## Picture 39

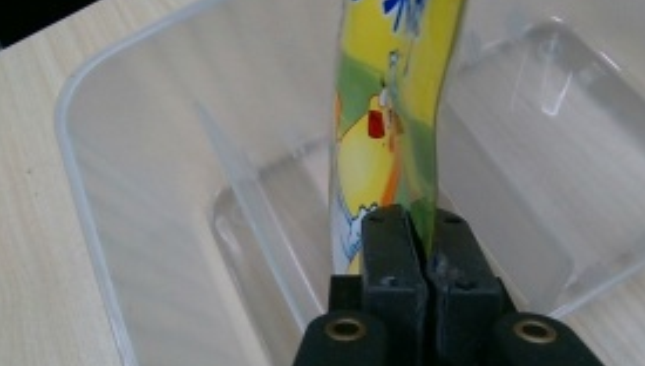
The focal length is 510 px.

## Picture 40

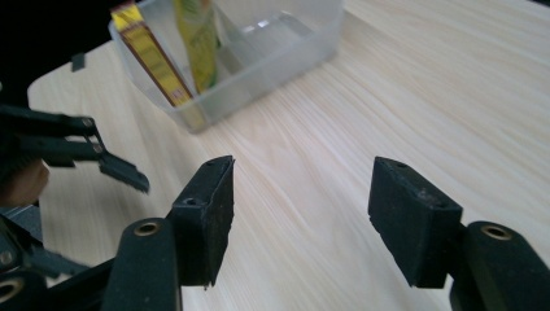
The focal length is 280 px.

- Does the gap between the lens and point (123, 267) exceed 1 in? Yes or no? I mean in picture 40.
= yes
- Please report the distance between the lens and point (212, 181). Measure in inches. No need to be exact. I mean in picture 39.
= 10
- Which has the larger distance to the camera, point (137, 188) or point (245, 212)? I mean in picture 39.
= point (245, 212)
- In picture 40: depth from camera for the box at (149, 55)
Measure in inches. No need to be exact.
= 9
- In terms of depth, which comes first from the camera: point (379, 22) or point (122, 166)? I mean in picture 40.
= point (122, 166)
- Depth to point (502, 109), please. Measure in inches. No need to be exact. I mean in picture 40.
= 10
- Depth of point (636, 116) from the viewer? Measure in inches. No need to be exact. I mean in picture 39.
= 9
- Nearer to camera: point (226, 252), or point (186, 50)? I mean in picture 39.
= point (186, 50)
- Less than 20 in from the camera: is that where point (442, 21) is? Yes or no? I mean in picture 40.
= yes
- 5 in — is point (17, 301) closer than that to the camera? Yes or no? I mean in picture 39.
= no
